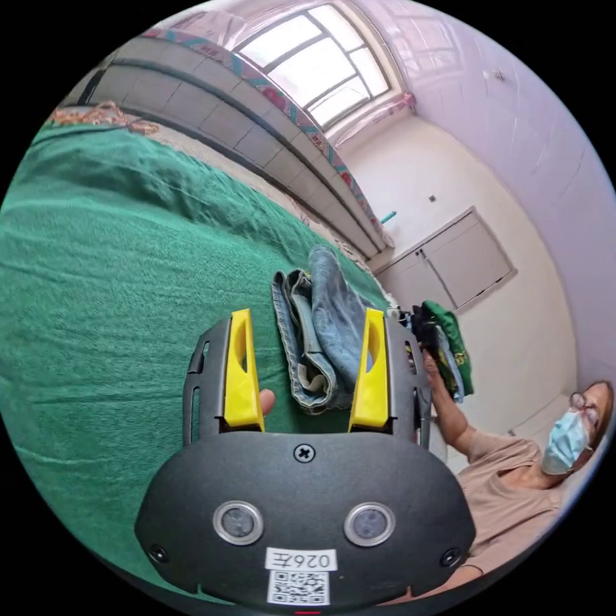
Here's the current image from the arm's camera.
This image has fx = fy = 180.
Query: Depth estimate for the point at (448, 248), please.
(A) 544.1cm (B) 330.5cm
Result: B
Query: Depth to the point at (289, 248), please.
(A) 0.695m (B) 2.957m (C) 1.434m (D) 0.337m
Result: A
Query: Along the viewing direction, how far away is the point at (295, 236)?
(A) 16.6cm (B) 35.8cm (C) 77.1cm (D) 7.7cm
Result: C
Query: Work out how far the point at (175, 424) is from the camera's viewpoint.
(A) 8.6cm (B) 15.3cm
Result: B
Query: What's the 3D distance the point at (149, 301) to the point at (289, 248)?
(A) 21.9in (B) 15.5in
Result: A
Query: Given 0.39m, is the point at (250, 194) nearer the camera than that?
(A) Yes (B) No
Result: B
